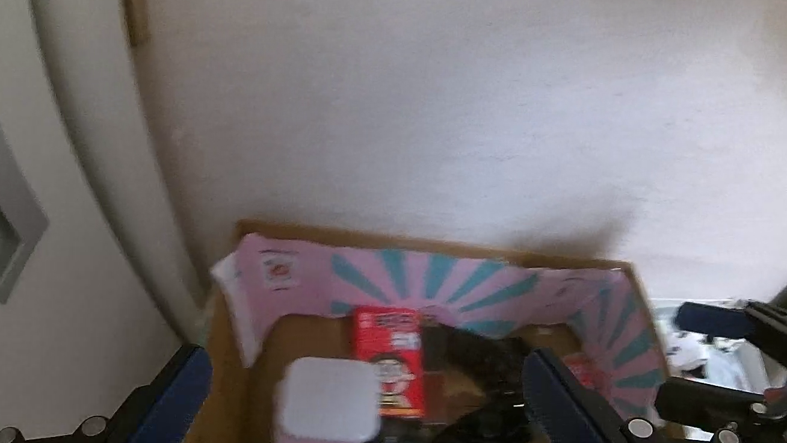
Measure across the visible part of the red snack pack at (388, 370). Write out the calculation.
Real span ~ 8.6 cm
Opposite edges: (386, 307), (390, 416)
Apparent span = sqrt((390 - 386)**2 + (416 - 307)**2) = 109 px
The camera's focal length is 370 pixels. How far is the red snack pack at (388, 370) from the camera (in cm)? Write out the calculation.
Depth = focal length * real span / apparent span = 370 * 8.6 / 109 = 29.2 cm
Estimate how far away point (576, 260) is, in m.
0.269
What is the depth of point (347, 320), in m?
0.304
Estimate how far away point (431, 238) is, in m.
0.256
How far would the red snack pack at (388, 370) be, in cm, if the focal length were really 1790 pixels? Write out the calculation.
Depth = focal length * real span / apparent span = 1790 * 8.6 / 109 = 141.2 cm
